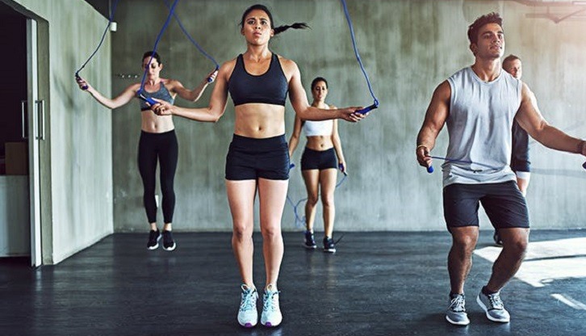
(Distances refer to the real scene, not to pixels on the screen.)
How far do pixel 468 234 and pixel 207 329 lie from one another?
134 centimetres

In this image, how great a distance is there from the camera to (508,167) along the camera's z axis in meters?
3.15

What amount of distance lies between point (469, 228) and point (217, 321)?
1335 mm

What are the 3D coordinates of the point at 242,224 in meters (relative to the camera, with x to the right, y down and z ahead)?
(-0.25, 0.27, 3.11)

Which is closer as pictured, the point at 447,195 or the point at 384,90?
the point at 447,195

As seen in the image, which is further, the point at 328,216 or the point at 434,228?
the point at 434,228

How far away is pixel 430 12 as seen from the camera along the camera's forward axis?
7150mm

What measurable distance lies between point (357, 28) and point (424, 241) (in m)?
2.50

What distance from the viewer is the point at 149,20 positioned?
23.4 feet

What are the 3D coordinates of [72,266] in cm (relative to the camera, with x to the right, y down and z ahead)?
(-171, 77, 491)

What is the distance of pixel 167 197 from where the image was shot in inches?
211

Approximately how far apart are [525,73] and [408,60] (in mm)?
1338

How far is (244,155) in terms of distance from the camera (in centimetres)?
307

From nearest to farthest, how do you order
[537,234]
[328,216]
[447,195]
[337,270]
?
[447,195] → [337,270] → [328,216] → [537,234]

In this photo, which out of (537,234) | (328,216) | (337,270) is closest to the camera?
(337,270)

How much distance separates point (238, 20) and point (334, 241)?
273 centimetres

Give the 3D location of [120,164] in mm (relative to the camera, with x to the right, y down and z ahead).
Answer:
(-1945, -41, 7146)

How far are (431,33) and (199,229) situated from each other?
3422 millimetres

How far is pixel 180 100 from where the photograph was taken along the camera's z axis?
726cm

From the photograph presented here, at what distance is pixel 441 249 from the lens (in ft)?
18.9

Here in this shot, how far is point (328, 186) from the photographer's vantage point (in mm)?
5506

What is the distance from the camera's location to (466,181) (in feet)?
10.0
